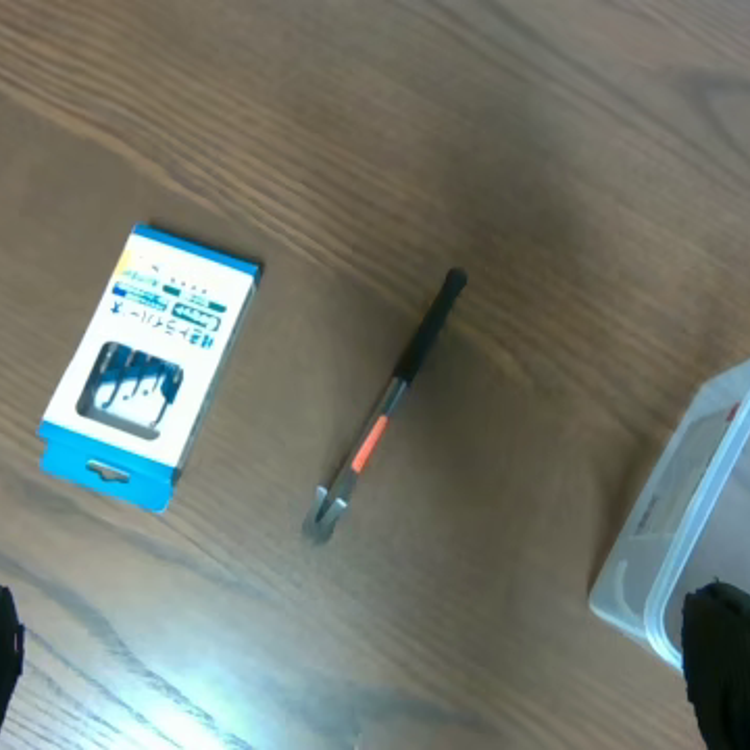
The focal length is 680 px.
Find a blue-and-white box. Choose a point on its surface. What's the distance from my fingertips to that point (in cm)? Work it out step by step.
Where the fingertips would meet: pixel (348, 614), depth ≈ 9.5 cm
Blue-and-white box: pixel (128, 407), depth ≈ 37.2 cm
Forward = object depth - fingertip depth = 37.2 - 9.5 = 27.7 cm
Right of the fingertips ≈ -12.4 cm
Down from the fingertips ≈ -1.6 cm
Distance = √(forward² + right² + down²) = √(27.7² + (-12.4)² + (-1.6)²) = 30.4 cm
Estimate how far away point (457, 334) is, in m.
0.42
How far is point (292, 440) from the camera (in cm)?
39.5
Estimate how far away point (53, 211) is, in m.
0.42
